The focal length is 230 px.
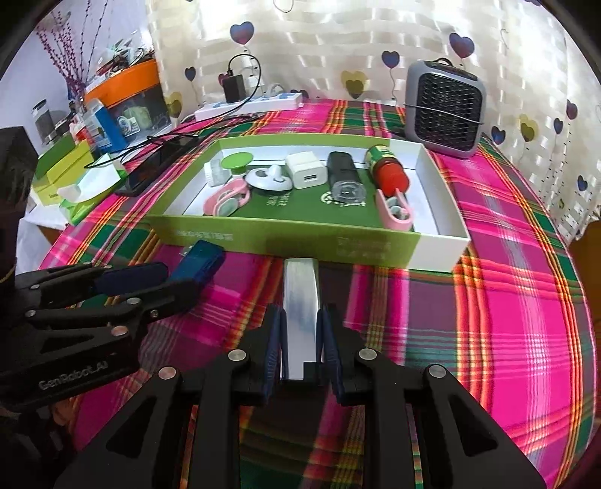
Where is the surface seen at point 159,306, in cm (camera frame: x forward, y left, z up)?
(10.1, 7.2, -2.8)

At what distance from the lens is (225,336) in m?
0.128

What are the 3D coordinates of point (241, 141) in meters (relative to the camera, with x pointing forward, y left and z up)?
(0.243, 0.067, 0.130)

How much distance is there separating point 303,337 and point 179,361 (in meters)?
0.080

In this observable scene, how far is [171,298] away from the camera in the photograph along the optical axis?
11.1 centimetres

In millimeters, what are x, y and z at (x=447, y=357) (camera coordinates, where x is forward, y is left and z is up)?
(106, -87, -62)

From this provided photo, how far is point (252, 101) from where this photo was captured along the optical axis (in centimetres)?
41.6

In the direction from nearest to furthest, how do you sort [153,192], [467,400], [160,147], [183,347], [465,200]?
[467,400] → [183,347] → [465,200] → [153,192] → [160,147]

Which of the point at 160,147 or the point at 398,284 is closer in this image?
the point at 398,284

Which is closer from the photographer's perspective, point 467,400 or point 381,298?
point 467,400

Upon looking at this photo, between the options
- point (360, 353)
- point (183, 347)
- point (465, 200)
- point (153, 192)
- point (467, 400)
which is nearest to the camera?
point (467, 400)

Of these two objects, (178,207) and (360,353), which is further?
(178,207)

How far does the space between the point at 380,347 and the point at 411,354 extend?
0.019m

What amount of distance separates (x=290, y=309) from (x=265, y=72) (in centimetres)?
56.9

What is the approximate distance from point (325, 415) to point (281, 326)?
0.053m

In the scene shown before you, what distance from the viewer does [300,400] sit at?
102 mm

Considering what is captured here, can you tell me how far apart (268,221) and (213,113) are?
46.1cm

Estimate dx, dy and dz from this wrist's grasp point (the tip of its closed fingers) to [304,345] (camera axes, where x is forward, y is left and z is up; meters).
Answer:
(-0.021, -0.002, -0.009)

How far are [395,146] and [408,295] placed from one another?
16.4 centimetres

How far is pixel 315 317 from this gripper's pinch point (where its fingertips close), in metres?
0.014

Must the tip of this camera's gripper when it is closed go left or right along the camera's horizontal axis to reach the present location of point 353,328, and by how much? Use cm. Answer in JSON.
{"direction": "right", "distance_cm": 3.1}

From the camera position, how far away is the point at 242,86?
0.422 meters

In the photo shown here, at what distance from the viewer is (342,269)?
0.505 ft

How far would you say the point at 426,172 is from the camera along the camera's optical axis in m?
0.193

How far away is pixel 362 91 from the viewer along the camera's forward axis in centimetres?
42.9

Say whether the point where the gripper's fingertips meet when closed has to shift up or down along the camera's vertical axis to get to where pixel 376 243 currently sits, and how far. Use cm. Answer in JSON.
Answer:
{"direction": "up", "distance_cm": 4.2}

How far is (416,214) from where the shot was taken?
0.592 feet
